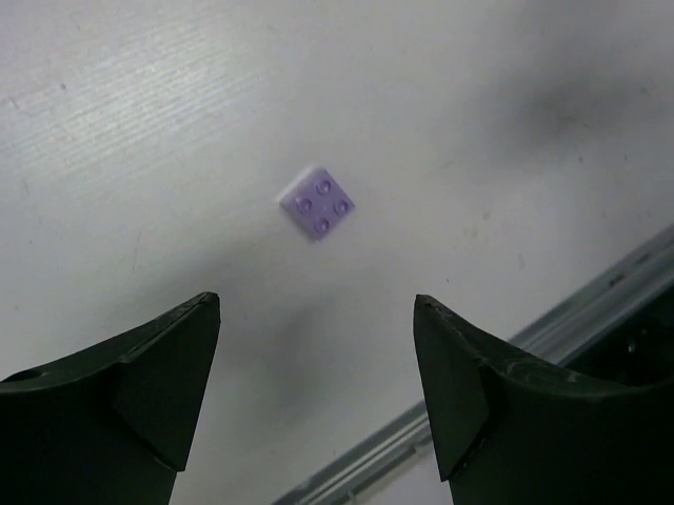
Along the tool axis, the studs-up brick sits beyond the tool tip by 0.098 m.
